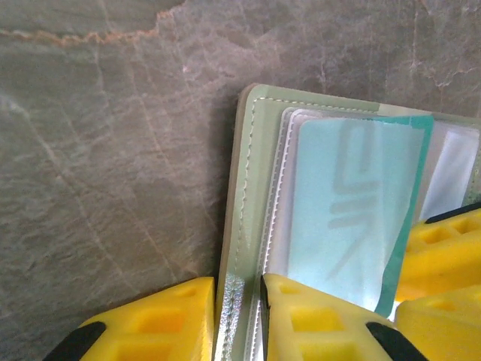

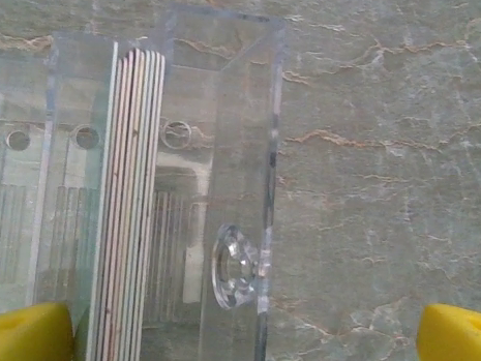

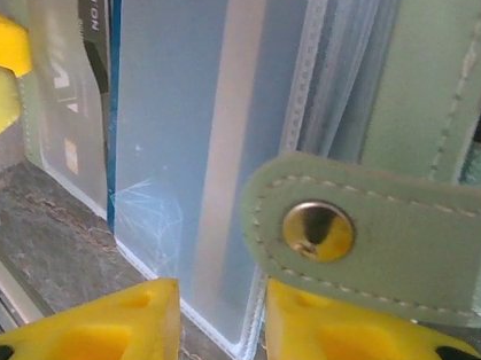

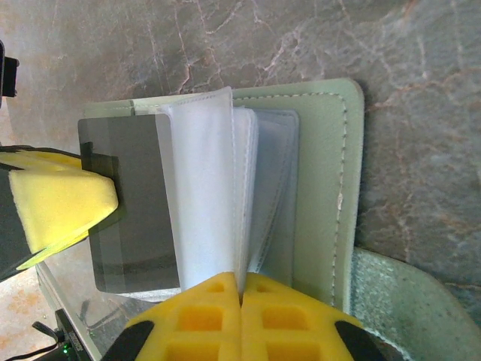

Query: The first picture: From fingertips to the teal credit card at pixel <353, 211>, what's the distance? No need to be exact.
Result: Approx. 5 cm.
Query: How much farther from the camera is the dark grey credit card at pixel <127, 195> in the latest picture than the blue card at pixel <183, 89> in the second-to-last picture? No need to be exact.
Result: 4 cm.
